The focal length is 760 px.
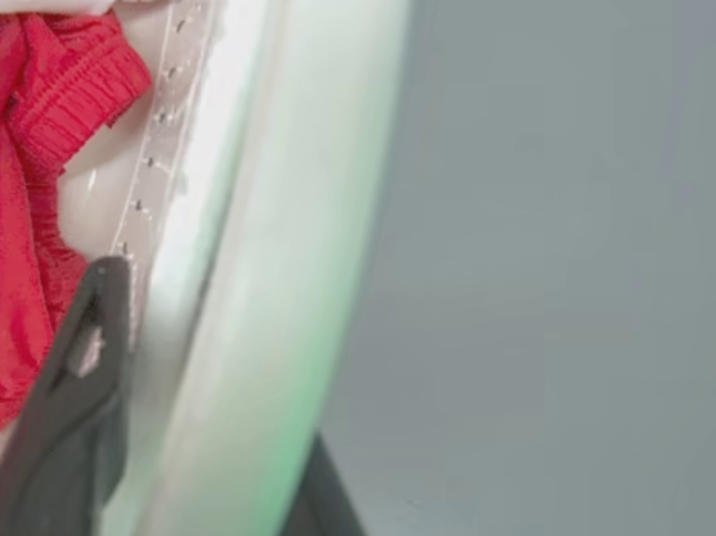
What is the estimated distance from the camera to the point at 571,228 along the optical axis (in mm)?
423

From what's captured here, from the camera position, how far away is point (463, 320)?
41.5cm

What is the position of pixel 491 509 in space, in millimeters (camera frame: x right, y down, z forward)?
(65, 124, 424)

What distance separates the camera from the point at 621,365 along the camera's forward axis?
432 millimetres

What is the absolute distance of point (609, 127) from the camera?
423 millimetres

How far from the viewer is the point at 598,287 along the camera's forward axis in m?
0.427

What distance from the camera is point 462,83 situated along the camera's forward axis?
40.8 cm

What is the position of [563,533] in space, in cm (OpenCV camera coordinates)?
(10.1, 13.6, 43.2)

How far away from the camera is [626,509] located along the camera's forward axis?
436mm

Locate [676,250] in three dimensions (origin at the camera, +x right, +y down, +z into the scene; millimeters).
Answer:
(155, -10, 433)

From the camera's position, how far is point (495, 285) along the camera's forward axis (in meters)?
0.418

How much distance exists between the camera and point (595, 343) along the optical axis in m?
0.429
